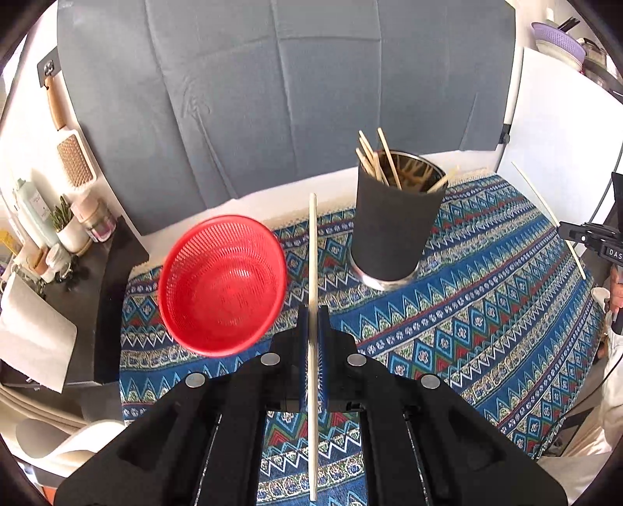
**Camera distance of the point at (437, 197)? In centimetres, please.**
Estimated at 22.5 cm.

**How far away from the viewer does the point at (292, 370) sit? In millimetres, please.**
Roughly 76 mm from the viewpoint.

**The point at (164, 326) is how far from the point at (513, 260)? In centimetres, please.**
Estimated: 63.0 cm.

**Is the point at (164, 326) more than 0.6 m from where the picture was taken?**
no

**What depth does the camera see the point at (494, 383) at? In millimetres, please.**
218 mm.

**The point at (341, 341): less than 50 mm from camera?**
no

